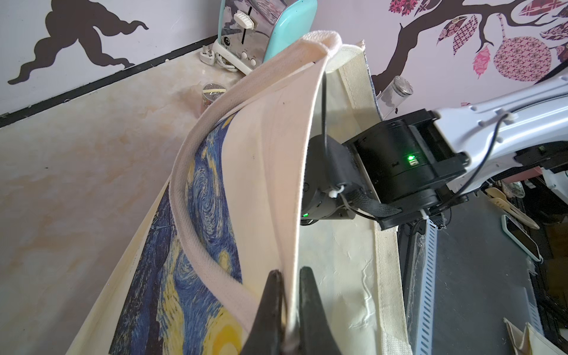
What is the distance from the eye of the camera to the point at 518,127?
0.584ft

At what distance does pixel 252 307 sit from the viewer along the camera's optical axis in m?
0.112

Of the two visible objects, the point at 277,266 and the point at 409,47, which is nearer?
the point at 277,266

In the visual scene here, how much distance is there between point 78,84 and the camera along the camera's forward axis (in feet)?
1.281

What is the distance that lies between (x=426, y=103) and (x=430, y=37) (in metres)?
0.193

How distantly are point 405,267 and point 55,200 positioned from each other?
26.18 inches

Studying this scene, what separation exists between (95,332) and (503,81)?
1016mm

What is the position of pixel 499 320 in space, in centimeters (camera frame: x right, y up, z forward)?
(53.4, -35.2, 49.3)

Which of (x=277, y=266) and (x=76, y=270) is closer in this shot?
(x=277, y=266)

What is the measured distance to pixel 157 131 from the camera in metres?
0.393

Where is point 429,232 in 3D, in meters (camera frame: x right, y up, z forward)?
(0.393, -0.159, 0.540)

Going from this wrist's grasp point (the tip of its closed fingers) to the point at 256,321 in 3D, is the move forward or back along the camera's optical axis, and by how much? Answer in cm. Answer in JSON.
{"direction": "back", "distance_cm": 3.0}

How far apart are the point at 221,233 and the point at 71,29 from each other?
468 millimetres

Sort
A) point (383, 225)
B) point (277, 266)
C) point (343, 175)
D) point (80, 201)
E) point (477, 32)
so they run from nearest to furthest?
1. point (277, 266)
2. point (343, 175)
3. point (383, 225)
4. point (80, 201)
5. point (477, 32)

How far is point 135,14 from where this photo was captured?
417 millimetres

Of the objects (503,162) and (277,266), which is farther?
(503,162)

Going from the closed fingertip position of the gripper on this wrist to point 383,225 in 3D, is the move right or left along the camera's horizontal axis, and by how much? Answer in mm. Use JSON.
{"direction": "right", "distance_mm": 95}

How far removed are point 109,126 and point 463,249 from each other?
89.9cm

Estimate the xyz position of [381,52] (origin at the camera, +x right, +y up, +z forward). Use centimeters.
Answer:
(32.3, 37.4, 67.0)

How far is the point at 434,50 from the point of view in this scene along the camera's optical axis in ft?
1.971

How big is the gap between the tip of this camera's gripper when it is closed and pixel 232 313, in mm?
49

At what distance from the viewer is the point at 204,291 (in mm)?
187

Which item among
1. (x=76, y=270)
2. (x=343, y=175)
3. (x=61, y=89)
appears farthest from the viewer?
(x=61, y=89)

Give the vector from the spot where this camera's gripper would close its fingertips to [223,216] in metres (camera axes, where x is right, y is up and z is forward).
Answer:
(-0.049, 0.017, 0.060)

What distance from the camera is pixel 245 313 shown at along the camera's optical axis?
114 mm

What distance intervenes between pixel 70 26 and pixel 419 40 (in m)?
0.839

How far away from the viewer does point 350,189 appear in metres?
0.153
